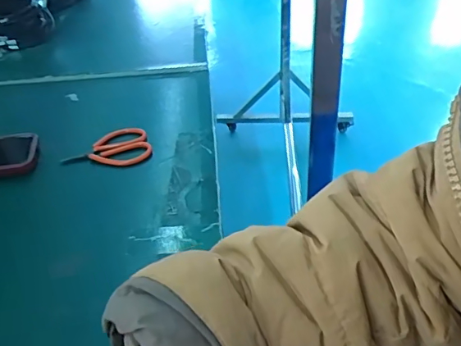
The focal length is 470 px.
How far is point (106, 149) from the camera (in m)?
0.632
